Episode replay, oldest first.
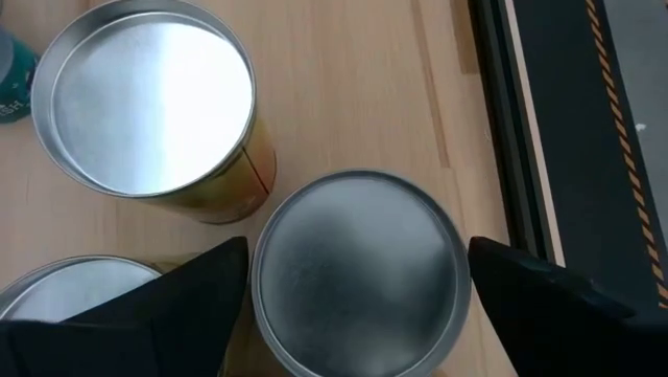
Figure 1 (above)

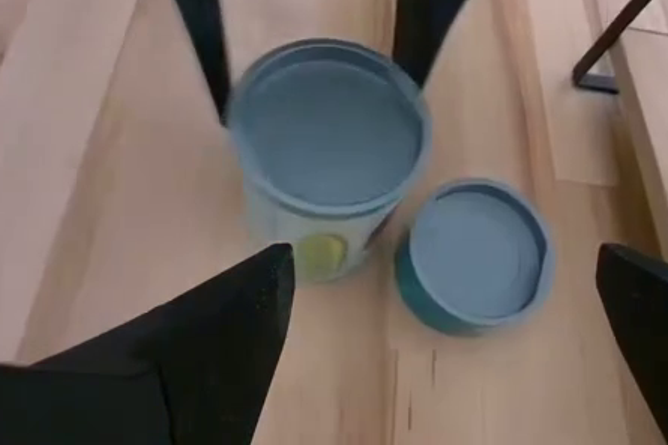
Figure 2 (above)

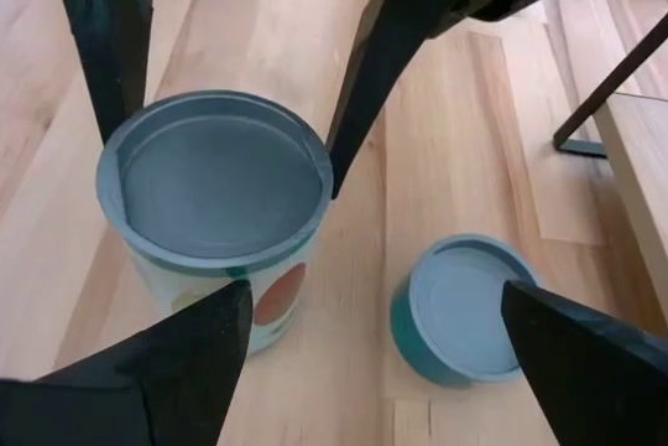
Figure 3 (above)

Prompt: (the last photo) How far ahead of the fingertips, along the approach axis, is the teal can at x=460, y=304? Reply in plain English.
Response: Roughly 5.6 centimeters.

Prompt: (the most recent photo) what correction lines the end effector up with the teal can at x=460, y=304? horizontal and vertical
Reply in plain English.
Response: Go 4.0 centimeters right and 3.8 centimeters down.

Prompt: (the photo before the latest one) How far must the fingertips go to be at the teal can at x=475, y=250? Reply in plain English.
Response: approx 10.3 centimeters

